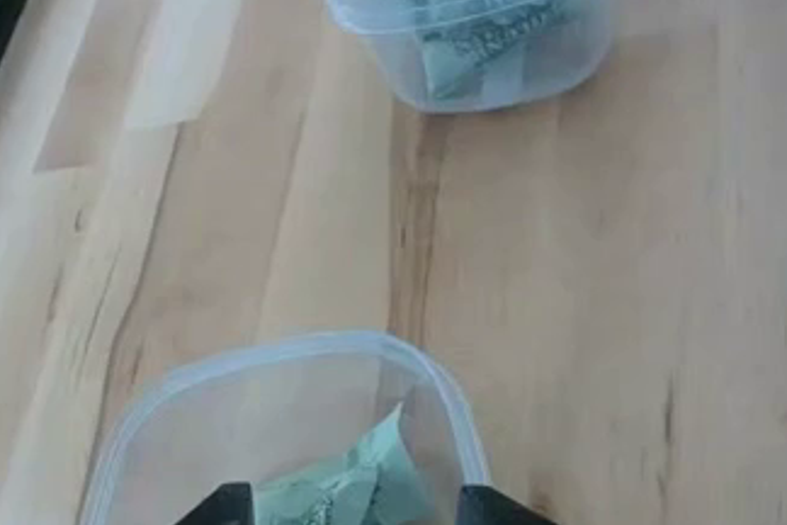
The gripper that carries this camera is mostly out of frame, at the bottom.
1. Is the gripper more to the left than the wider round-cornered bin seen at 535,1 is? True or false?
true
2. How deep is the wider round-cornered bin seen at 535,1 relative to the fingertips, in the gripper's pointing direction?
13.4 cm
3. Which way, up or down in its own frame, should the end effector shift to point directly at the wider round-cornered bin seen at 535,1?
up
